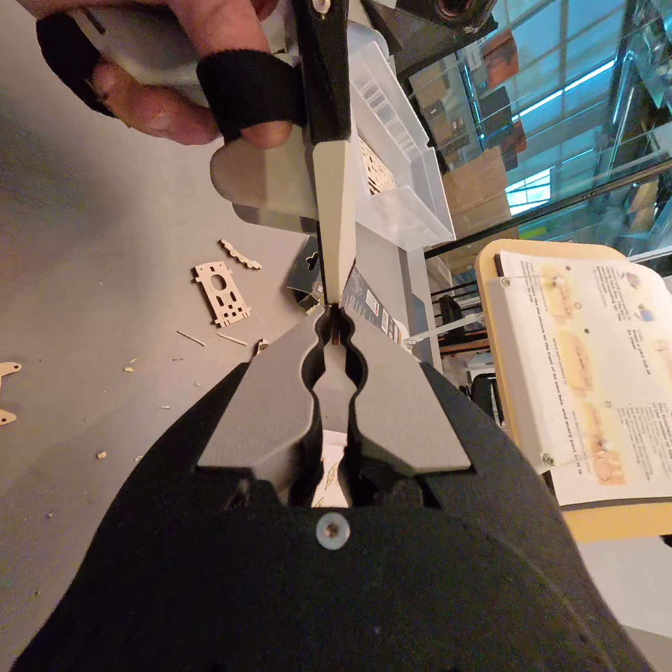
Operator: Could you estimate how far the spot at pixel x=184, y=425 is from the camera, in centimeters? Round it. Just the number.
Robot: 7
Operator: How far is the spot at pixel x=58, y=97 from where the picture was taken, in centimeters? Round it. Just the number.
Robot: 16
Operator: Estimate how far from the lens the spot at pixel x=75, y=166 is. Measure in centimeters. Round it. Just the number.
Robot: 16
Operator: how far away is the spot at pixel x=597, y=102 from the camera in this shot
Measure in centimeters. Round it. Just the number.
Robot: 472
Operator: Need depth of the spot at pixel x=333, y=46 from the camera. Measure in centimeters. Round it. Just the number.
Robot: 9
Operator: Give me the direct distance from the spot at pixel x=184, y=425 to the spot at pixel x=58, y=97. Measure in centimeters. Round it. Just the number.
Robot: 22
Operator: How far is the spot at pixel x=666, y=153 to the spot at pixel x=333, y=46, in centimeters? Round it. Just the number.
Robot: 526
